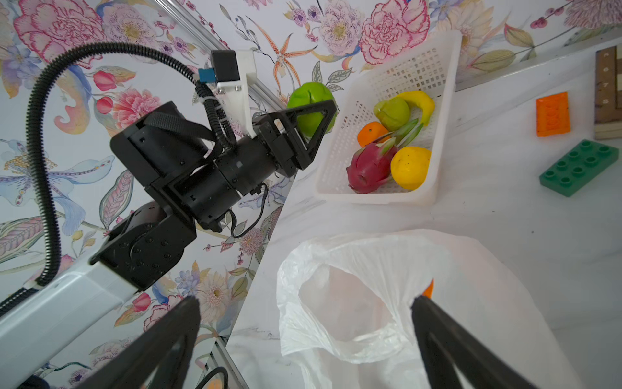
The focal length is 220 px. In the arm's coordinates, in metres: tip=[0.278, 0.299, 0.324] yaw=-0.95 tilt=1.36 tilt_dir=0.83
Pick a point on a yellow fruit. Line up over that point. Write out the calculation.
Yellow fruit: at (410, 167)
Where the gripper would land: (491, 379)
Gap right in the picture ≈ 0.038 m, ignoring height (the point only appears left of the landing spot because of the viewpoint)
Gap up in the picture ≈ 0.254 m
Picture right, in the arm's axes = (cos(yaw), sin(yaw)) = (cos(-0.95), sin(-0.95)) = (0.582, -0.813)
Picture up, in the arm's axes = (-sin(yaw), cos(yaw)) = (0.813, 0.582)
Move = gap right × picture right + gap up × picture up = 0.038 × (0.582, -0.813) + 0.254 × (0.813, 0.582) = (0.229, 0.117) m
New position = tip + move = (0.278, 0.299) + (0.229, 0.117) = (0.507, 0.416) m
Length of the move = √(0.229² + 0.117²) = 0.257 m
Lined up before moving (within 0.02 m)? 0.257 ≥ 0.02, so no
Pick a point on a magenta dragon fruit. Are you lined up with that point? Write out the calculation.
Magenta dragon fruit: at (369, 168)
Where the gripper would land: (491, 379)
Gap right in the picture ≈ -0.028 m
Gap up in the picture ≈ 0.303 m
Picture right, in the arm's axes = (cos(yaw), sin(yaw)) = (cos(-0.95), sin(-0.95)) = (0.582, -0.813)
Picture up, in the arm's axes = (-sin(yaw), cos(yaw)) = (0.813, 0.582)
Move = gap right × picture right + gap up × picture up = -0.028 × (0.582, -0.813) + 0.303 × (0.813, 0.582) = (0.230, 0.199) m
New position = tip + move = (0.278, 0.299) + (0.230, 0.199) = (0.508, 0.498) m
Length of the move = √(0.230² + 0.199²) = 0.304 m
Lined up (within 0.02 m)? 0.304 ≥ 0.02, so no
